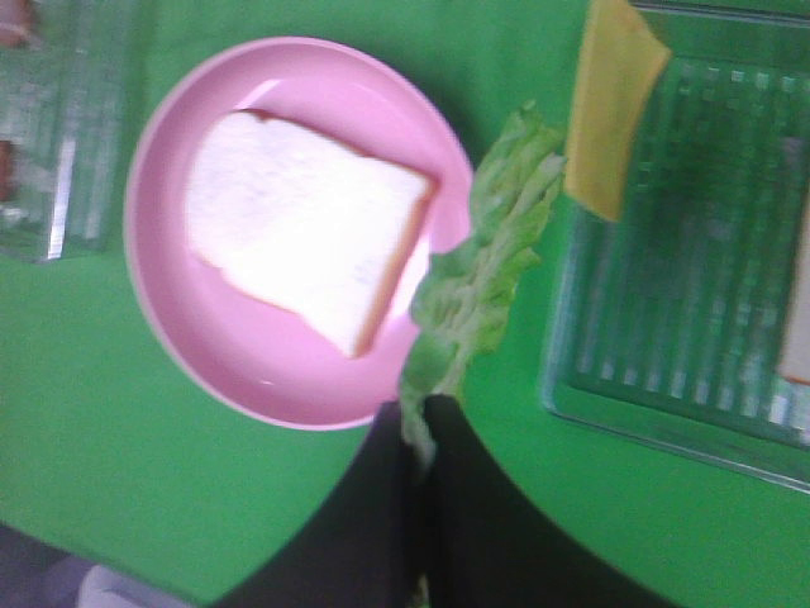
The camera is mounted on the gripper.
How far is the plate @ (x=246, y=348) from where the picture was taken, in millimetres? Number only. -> 377
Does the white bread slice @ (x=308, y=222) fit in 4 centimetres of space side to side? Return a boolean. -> false
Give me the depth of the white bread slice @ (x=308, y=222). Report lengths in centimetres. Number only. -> 34.4
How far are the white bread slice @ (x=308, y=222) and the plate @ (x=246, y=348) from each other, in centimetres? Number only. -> 9.0
